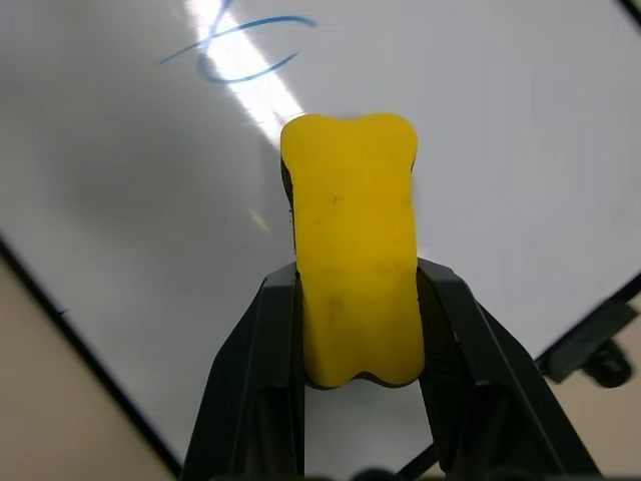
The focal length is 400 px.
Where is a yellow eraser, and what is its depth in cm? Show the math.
Location: (348, 165)
Endpoints: (348, 119), (356, 375)
Size in pixels = √((356 − 348)² + (375 − 119)²) = 256 px
Physical size ≈ 6.0 cm
Distance from the camera = focal length × physical size ÷ size in pixels = 400 × 6.0 ÷ 256 = 9.4 cm
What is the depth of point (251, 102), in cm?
12.8
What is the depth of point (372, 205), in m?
0.091
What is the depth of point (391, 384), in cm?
8.3
